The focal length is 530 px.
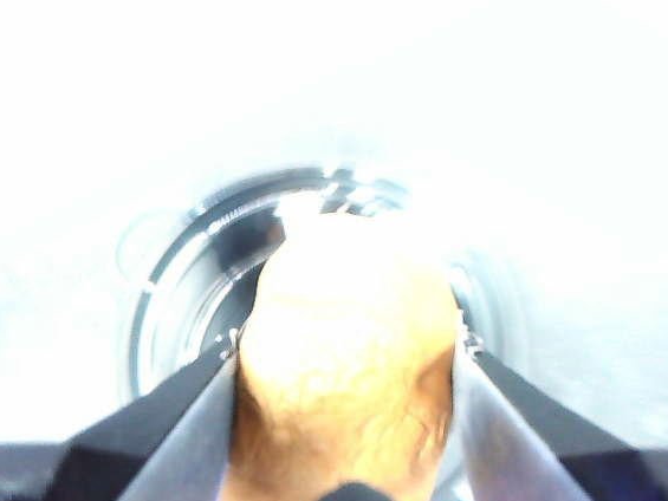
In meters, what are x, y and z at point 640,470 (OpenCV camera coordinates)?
(0.039, 0.028, 0.067)

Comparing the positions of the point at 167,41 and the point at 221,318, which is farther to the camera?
the point at 167,41

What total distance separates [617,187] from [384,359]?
486 millimetres

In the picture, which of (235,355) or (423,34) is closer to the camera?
(235,355)

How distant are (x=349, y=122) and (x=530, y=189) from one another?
0.189m

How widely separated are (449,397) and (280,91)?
1.549 feet

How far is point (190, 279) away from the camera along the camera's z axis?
35.3cm

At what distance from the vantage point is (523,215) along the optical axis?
49.7cm

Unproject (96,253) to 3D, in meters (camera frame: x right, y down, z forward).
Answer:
(-0.209, 0.002, 0.475)

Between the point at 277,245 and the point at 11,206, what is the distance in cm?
27.8

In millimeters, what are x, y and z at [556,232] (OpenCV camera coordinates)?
(206, -17, 491)

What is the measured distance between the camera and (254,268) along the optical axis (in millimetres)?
389

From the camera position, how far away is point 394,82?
55.5cm

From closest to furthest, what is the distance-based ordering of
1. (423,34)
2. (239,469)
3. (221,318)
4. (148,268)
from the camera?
(239,469)
(148,268)
(221,318)
(423,34)

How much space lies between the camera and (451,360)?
0.422 ft

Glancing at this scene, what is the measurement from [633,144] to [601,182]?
0.060 m

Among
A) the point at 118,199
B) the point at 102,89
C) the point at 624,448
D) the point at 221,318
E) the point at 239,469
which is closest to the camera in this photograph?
the point at 624,448

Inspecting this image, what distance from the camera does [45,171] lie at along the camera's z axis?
1.657 ft

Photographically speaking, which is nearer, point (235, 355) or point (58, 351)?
point (235, 355)

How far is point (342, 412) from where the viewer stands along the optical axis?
4.25 inches

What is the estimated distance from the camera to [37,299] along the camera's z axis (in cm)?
45.9

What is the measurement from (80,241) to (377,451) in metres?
0.438

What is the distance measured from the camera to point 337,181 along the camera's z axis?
36.3 centimetres
